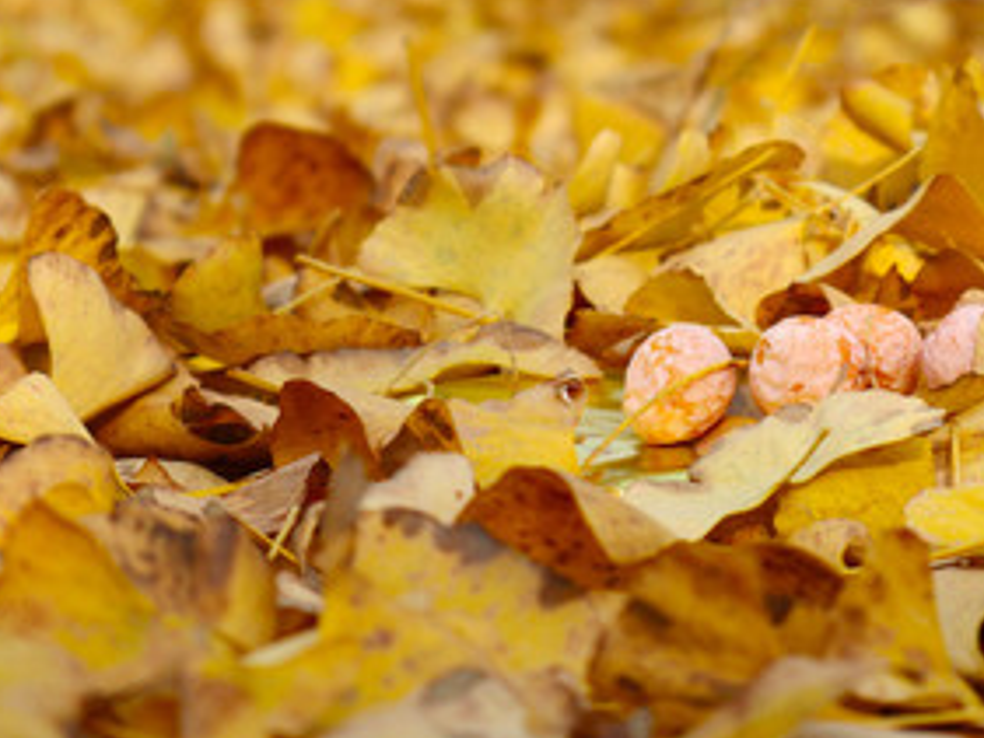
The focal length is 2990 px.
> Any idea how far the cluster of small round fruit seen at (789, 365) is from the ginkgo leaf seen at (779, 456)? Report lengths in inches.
2.2
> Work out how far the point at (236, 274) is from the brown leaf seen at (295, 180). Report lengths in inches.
5.9
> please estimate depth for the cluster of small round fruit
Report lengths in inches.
25.2
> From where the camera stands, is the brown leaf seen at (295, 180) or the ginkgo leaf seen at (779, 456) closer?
ginkgo leaf
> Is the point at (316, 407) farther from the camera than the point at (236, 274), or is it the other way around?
point at (236, 274)
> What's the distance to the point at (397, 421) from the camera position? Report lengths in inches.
23.7
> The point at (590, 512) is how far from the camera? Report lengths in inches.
21.0
